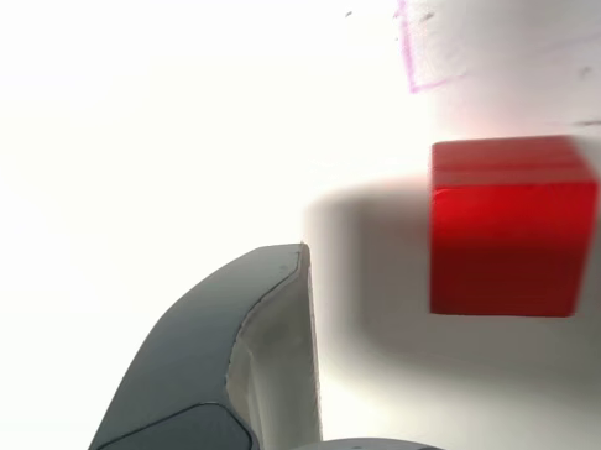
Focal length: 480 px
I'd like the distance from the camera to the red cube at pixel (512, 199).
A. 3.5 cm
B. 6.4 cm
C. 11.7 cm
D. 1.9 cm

C. 11.7 cm

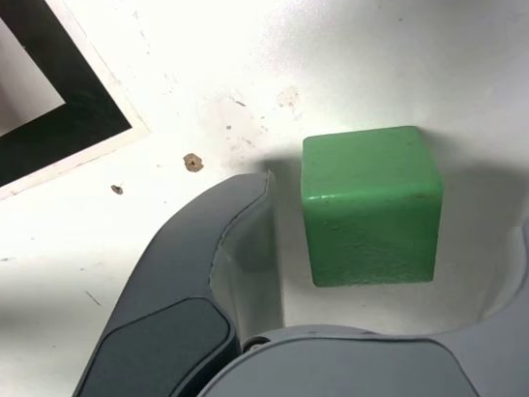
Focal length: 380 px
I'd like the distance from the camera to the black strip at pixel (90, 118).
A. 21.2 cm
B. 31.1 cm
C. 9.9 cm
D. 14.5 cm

D. 14.5 cm

